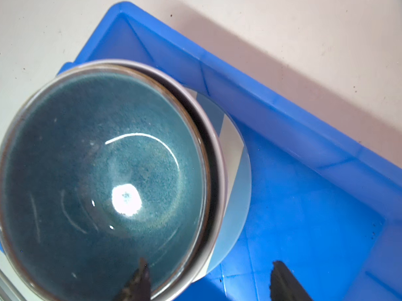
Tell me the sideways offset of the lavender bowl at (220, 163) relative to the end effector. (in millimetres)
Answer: 7 mm to the right
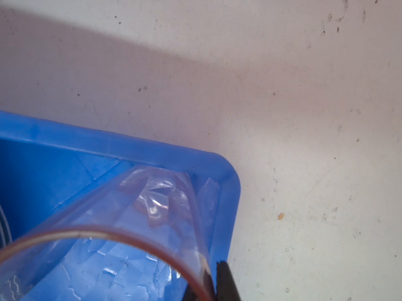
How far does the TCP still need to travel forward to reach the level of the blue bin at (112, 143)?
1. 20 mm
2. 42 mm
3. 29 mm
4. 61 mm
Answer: 2.
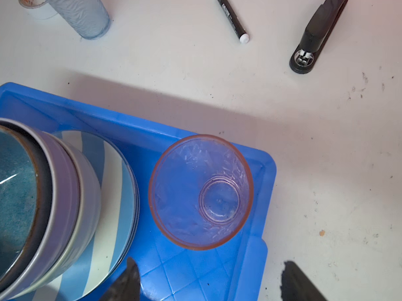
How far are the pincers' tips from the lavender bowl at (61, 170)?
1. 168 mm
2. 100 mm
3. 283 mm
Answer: 1.
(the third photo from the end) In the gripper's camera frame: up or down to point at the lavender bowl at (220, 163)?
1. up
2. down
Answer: 1.
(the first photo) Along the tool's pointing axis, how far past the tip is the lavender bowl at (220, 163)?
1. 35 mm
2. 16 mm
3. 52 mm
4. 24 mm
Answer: 3.
